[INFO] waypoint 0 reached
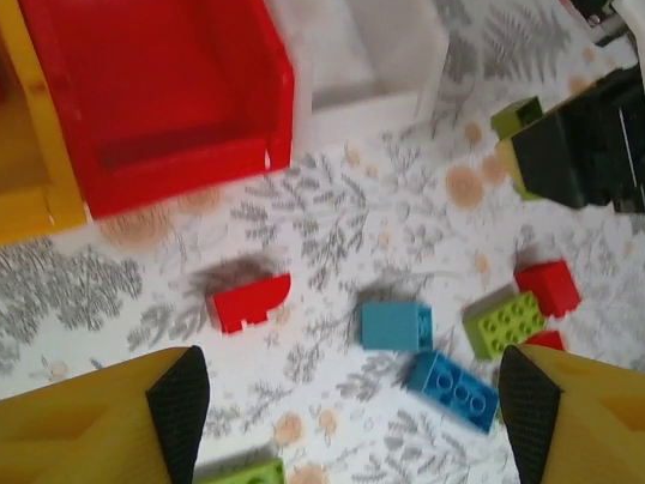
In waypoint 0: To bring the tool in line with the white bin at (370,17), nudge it right.
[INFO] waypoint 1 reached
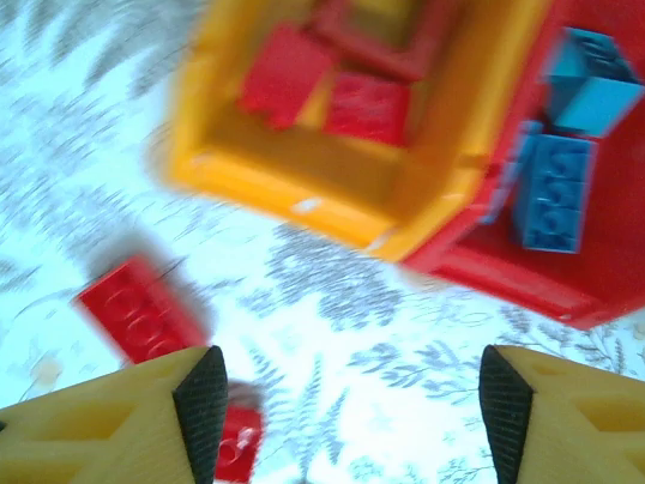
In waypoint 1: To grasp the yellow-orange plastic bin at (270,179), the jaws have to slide left.
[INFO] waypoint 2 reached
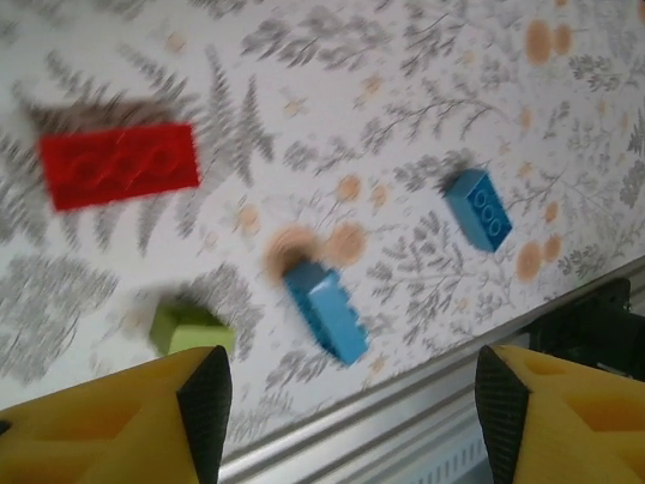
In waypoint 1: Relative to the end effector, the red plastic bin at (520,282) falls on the right.
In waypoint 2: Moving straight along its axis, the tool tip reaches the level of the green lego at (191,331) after 4.1 inches.
